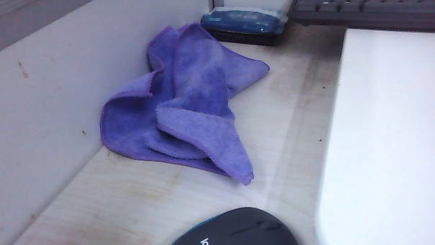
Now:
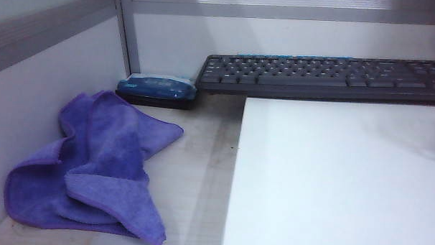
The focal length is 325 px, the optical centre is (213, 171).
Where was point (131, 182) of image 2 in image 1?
[218, 118]
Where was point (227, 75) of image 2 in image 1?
[325, 2]
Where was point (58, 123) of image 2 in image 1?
[146, 57]
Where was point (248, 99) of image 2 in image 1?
[348, 30]
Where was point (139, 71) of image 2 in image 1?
[223, 4]
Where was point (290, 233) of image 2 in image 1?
[402, 180]
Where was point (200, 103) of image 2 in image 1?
[287, 39]
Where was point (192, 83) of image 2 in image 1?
[279, 16]
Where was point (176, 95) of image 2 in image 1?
[262, 30]
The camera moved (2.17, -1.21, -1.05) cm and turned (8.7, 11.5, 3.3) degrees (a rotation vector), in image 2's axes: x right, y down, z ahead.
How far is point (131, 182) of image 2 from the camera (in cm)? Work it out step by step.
Match in image 1: (218, 118)
Lens distortion: small
Corrected for the turn = (218, 118) rotated by (-8.7, -11.5, -3.3) degrees = (151, 169)
Parallax in x = 151 − 131 = 20 px
Pixels from centre = 151 − 213 = -62 px
Depth = (focal length × move right − pixels from centre × move ahead) ÷ parallax = (325 × 2.17 − (-62) × (-1.05)) ÷ 20 = (705.25 − 65.1) ÷ 20 = 640.15 ÷ 20 = 32.0 cm
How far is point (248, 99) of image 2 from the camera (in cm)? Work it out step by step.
Match in image 1: (348, 30)
Lens distortion: small
Corrected for the turn = (348, 30) rotated by (-8.7, -11.5, -3.3) degrees = (266, 87)
Parallax in x = 266 − 248 = 18 px
Pixels from centre = 266 − 213 = 53 px
Depth = (focal length × move right − pixels from centre × move ahead) ÷ parallax = (325 × 2.17 − 53 × (-1.05)) ÷ 18 = (705.25 − (-55.65)) ÷ 18 = 760.9 ÷ 18 = 42.3 cm
